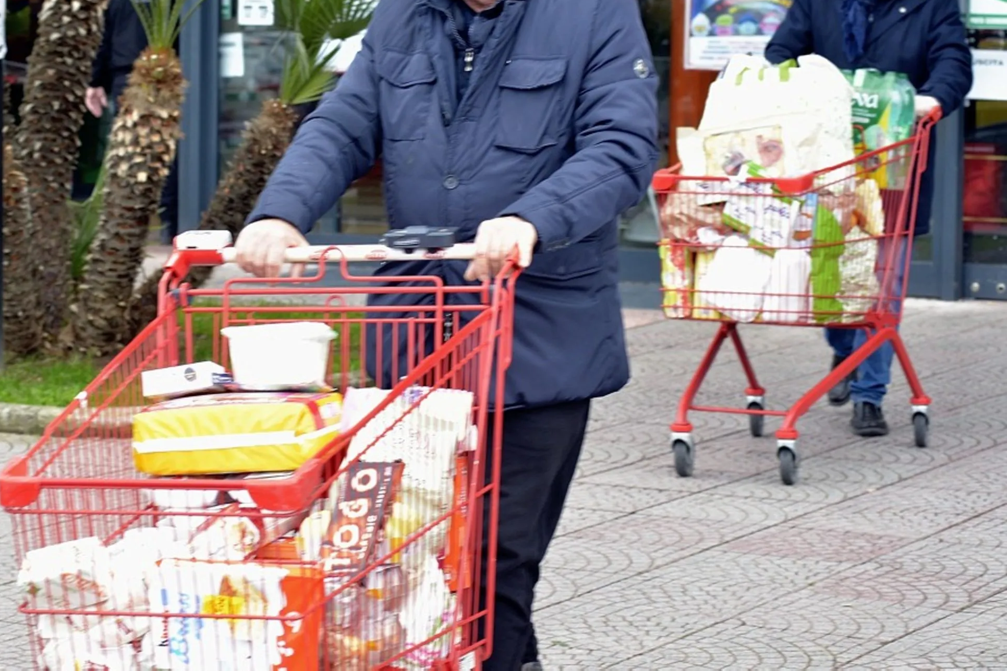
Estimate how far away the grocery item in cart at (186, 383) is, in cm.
510.5
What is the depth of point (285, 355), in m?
5.216
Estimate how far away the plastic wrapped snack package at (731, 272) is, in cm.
1061.5
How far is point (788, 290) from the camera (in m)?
10.566
